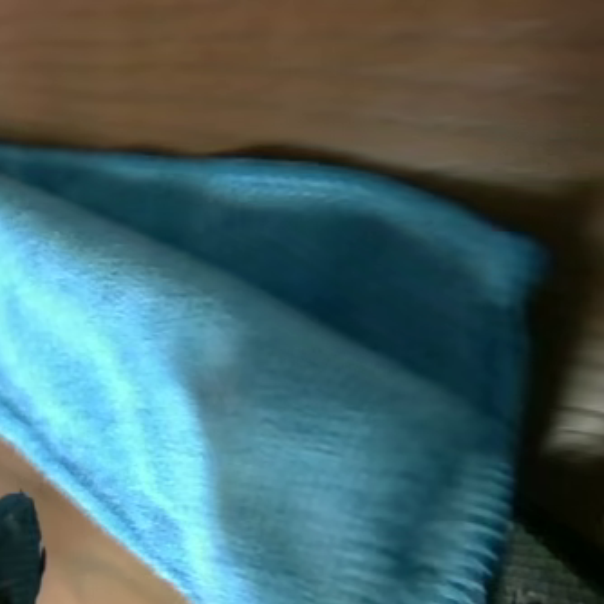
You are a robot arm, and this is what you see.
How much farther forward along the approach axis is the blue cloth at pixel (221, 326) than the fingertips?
The blue cloth at pixel (221, 326) is 2.0 centimetres ahead.
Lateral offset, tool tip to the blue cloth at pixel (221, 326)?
0.6 centimetres left, roughly.
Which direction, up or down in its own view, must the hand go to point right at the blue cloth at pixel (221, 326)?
Shift up, then it points at the blue cloth at pixel (221, 326).
